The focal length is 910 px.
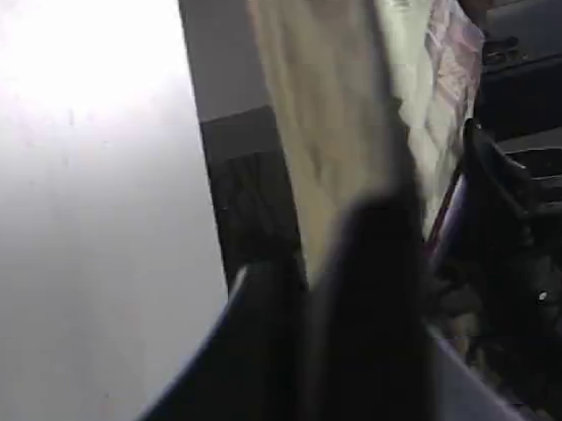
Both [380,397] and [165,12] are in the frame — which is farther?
[165,12]

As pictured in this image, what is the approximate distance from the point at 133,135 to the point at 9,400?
28.0 centimetres

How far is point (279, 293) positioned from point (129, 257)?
0.555m

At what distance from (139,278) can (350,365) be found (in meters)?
0.584

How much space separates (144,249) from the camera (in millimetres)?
683

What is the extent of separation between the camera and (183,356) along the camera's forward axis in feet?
2.333

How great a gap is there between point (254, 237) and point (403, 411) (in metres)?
3.241

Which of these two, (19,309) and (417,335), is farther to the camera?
(19,309)

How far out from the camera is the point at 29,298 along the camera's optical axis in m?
0.512

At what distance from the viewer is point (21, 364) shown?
49.1 cm

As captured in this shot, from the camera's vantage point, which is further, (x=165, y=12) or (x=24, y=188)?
(x=165, y=12)

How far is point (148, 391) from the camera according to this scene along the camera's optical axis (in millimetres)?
639

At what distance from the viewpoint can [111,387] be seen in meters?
0.587

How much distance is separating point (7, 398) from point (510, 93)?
5956 millimetres

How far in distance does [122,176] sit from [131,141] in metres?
0.042

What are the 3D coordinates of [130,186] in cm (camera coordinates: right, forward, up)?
(-11.2, 68.3, 1.8)

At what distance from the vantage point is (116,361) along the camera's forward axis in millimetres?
600

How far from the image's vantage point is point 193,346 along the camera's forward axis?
73.5 centimetres

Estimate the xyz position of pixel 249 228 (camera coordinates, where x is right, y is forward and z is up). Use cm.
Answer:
(-11.2, 328.8, -6.2)

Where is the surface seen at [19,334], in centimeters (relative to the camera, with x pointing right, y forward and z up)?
(-13.7, 49.4, -6.4)

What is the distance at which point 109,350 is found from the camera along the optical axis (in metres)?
0.594

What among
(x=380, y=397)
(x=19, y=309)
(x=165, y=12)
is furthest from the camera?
(x=165, y=12)

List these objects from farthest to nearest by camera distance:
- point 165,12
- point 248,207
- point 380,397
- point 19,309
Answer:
point 248,207 > point 165,12 > point 19,309 > point 380,397
